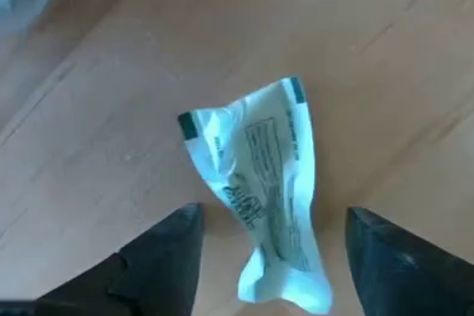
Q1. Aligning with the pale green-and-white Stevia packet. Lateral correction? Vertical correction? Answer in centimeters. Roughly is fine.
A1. 0 centimeters to the left / 2 centimeters up

